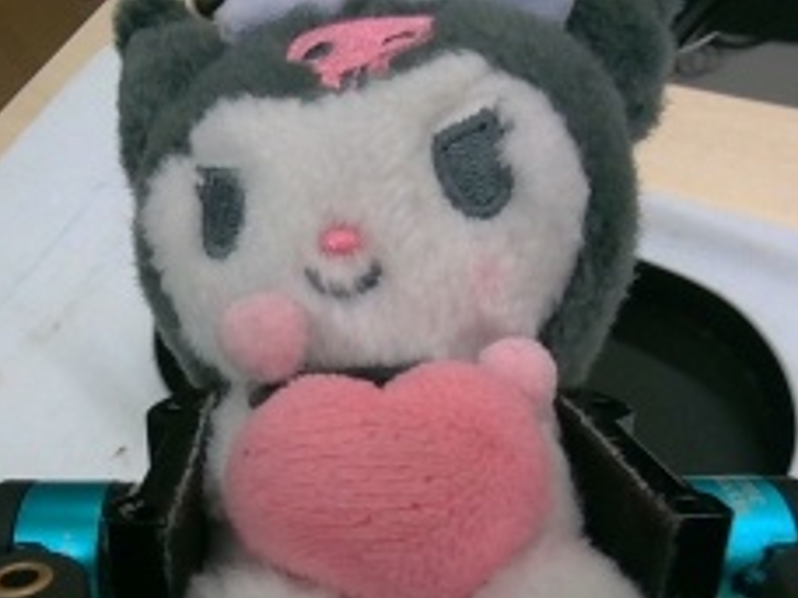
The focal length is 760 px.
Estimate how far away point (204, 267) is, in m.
0.089
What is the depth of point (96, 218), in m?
0.506
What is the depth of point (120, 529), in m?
0.076
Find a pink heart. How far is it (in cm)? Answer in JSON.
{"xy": [386, 477], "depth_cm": 7.2}
